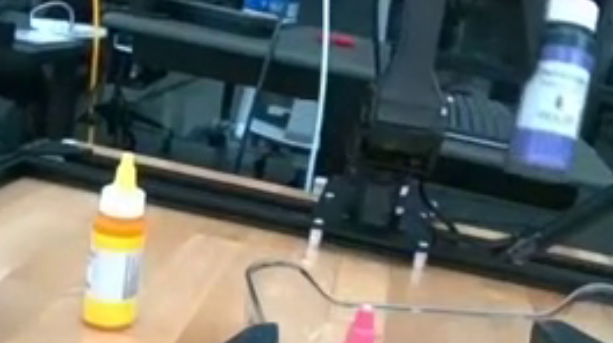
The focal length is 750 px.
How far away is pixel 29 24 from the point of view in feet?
7.460

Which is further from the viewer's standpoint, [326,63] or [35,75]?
[35,75]

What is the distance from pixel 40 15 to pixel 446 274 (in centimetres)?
207.4

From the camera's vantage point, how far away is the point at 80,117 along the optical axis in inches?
92.88

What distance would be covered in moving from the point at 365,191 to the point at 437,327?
0.191m

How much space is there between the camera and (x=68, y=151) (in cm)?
84.9

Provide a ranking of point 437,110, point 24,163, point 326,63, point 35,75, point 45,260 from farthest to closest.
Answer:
point 35,75, point 326,63, point 24,163, point 437,110, point 45,260

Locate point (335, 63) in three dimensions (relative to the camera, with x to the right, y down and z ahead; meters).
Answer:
(0.042, -0.148, 1.065)

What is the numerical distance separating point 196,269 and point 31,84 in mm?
1850

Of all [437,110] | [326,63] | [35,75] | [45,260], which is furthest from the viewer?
[35,75]

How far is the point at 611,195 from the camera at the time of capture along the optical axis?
2.428 feet

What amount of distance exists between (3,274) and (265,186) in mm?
367

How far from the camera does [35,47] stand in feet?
7.177

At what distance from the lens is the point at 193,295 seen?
0.581 m

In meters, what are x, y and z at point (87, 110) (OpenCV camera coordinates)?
(-0.673, -0.184, 2.375)

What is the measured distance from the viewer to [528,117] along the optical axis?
0.411 metres

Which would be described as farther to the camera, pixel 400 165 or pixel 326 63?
pixel 326 63

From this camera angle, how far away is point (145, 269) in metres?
0.615

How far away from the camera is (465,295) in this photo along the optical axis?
0.687 metres

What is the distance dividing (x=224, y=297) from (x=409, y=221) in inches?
10.62

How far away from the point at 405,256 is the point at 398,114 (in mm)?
150

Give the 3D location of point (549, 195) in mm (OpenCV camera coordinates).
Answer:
(346, 36, 1057)

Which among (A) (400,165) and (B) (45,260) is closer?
(B) (45,260)
